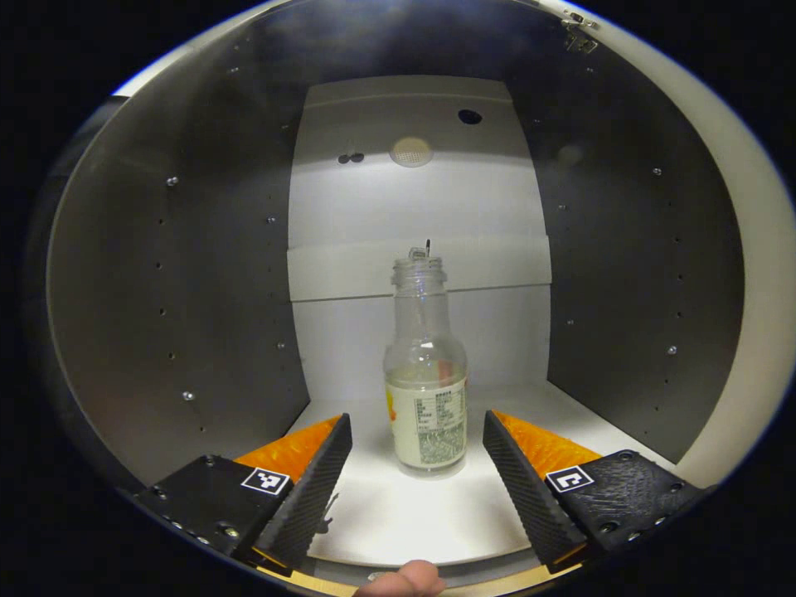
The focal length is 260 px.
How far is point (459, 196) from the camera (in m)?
0.309
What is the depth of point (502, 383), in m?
0.336
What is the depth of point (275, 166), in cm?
24.2
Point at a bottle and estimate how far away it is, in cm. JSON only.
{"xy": [427, 370], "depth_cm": 15.8}
